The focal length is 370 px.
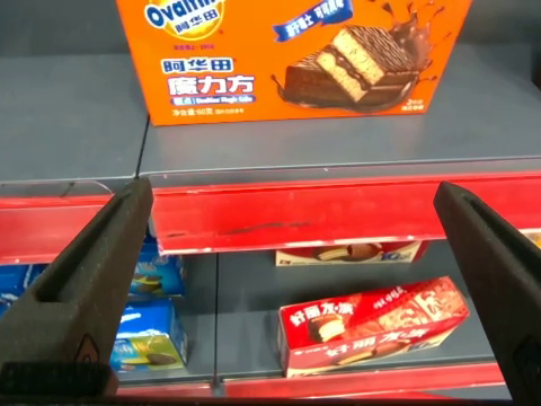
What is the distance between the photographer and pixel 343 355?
46.4 cm

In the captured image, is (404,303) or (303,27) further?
(404,303)

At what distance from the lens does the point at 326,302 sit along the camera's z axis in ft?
1.495

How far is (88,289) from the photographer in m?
0.077

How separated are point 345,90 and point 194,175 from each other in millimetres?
101

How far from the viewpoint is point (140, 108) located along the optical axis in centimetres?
23.8

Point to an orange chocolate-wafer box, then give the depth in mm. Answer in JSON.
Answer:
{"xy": [294, 56], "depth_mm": 199}

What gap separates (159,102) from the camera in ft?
0.700

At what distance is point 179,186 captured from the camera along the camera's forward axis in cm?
20.4

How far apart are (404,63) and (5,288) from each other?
0.505 metres

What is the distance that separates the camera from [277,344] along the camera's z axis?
526 millimetres

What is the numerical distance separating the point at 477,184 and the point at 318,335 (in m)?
0.286

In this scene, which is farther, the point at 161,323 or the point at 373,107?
the point at 161,323

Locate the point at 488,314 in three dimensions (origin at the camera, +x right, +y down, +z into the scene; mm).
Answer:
(56, 28, 94)

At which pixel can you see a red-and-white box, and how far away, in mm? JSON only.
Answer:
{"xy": [373, 327], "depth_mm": 439}

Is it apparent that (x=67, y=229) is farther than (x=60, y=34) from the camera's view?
No

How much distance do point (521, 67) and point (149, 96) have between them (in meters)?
0.267

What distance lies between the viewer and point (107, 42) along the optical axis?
0.925ft

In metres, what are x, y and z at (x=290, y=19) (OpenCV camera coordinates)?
(0.010, -0.091, 0.183)
